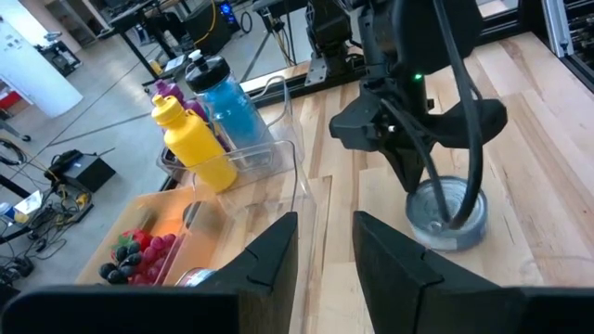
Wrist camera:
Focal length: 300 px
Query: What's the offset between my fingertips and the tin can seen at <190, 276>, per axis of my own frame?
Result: Left 5.3 inches; down 6.8 inches; forward 7.0 inches.
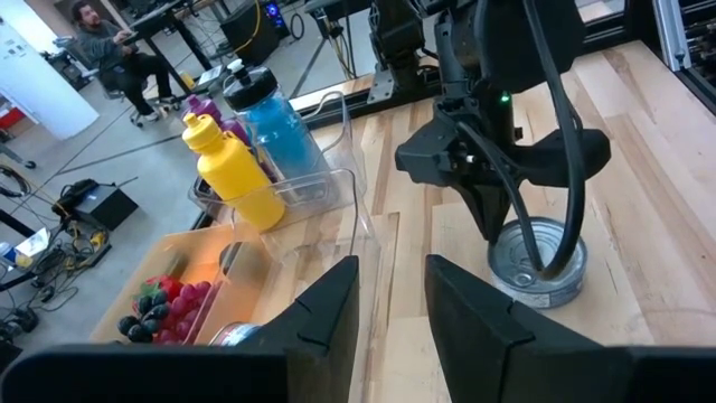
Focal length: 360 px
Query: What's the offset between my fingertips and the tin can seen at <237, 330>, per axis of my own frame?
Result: Left 5.0 inches; down 6.8 inches; forward 7.1 inches.
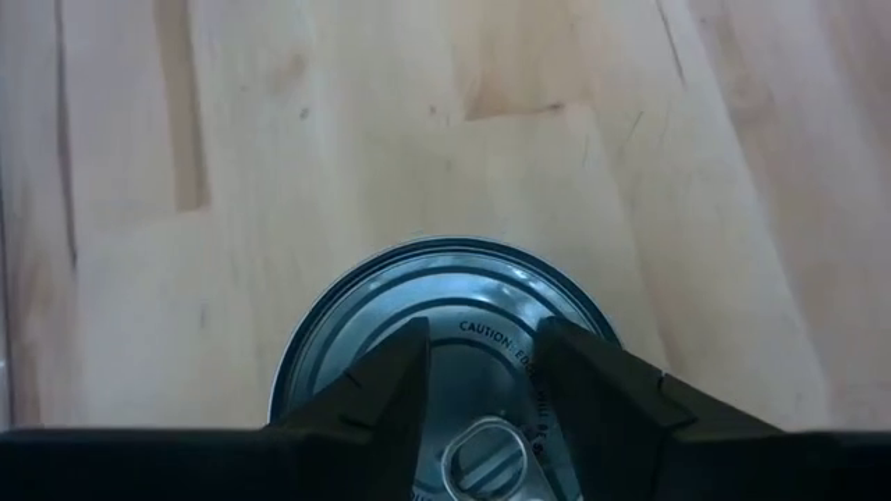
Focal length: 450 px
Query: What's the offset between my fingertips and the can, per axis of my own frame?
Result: Left 0.2 inches; up 0.4 inches; forward 0.4 inches.
